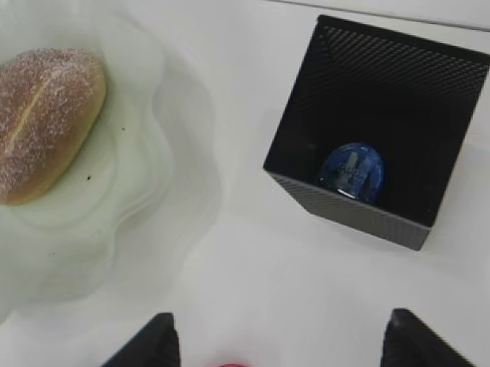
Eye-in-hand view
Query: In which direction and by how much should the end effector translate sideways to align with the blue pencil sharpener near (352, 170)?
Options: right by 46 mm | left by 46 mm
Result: right by 46 mm
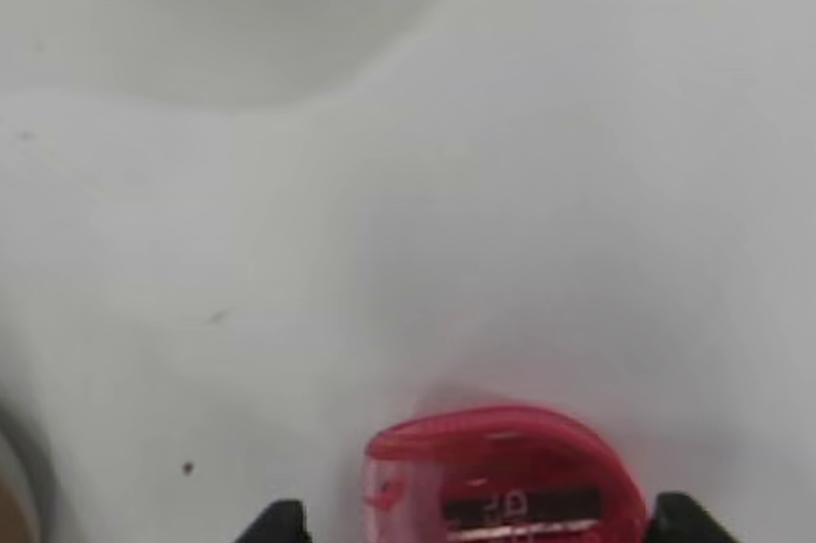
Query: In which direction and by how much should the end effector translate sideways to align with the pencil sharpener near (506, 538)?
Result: Right by 5 mm
